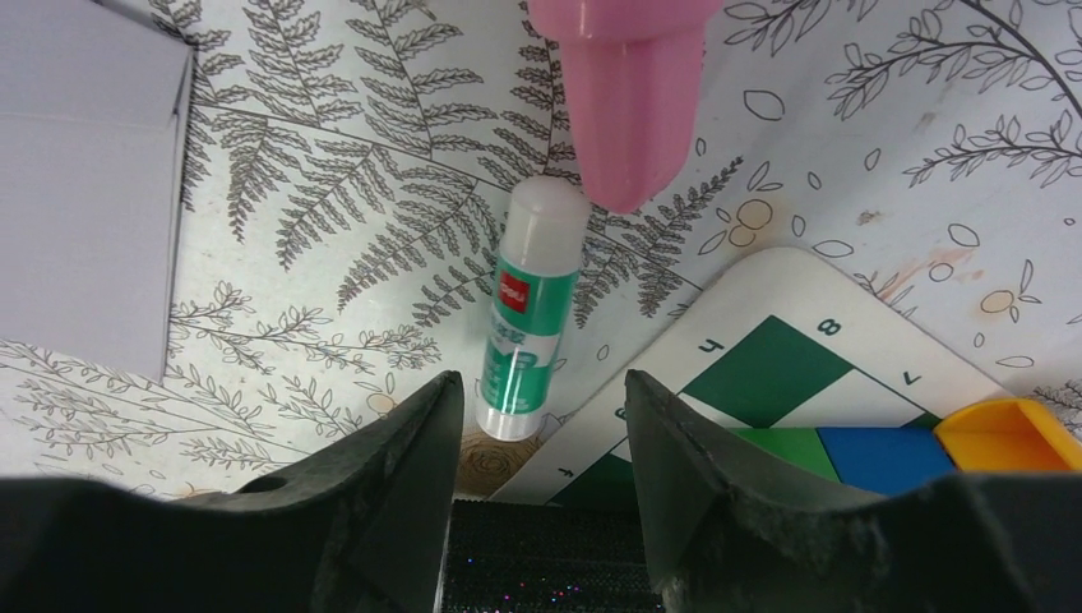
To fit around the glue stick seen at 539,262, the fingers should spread 19mm.
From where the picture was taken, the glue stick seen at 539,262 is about 127mm away.
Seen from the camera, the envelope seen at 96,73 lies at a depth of 113mm.
